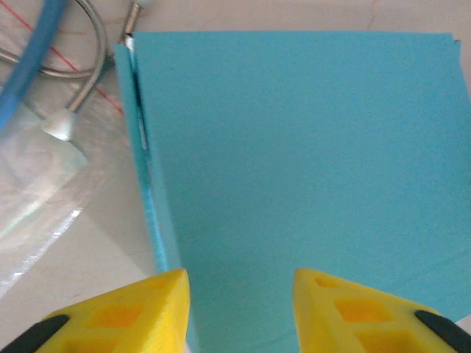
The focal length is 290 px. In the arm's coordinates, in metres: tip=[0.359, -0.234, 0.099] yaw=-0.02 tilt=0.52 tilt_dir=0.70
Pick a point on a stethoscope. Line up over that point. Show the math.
Stethoscope: pixel (57, 125)
Spot straight below the gripper: (221, 263)
Gap right in the image ≈ -0.057 m
Gap up in the image ≈ 0.054 m
Image right, in the arm's axes = (cos(yaw), sin(yaw)) = (cos(-0.02), sin(-0.02)) = (1.000, -0.020)
Image up, in the arm's axes = (-sin(yaw), cos(yaw)) = (0.020, 1.000)
Move = gap right · image right + gap up · image up = -0.057 · (1.000, -0.020) + 0.054 · (0.020, 1.000) = (-0.056, 0.055) m
Target = tip + move = (0.359, -0.234) + (-0.056, 0.055) = (0.303, -0.179) m
Length of the move = √((-0.056)² + 0.055²) = 0.078 m
Lined up already (within 0.02 m)? 0.078 ≥ 0.02, so no
